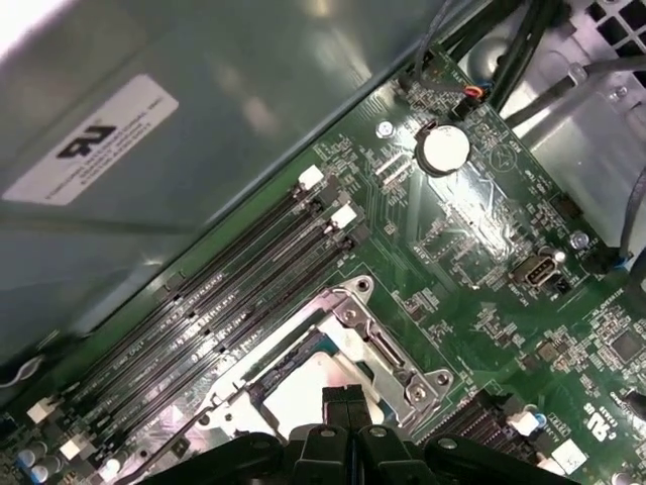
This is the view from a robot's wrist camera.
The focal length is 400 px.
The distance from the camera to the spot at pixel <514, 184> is 18 cm.
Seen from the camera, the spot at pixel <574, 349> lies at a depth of 18 cm.
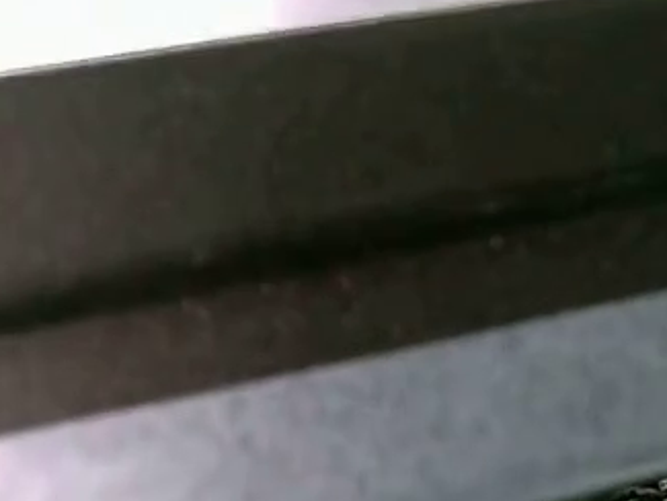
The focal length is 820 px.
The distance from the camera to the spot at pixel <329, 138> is 3 cm.
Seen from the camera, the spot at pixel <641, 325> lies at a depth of 3 cm.
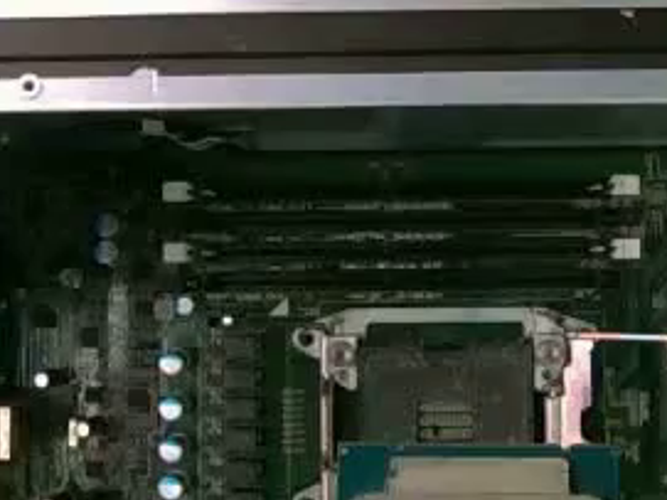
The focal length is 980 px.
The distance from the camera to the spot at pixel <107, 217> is 34 cm.
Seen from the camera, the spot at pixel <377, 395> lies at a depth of 33 cm.
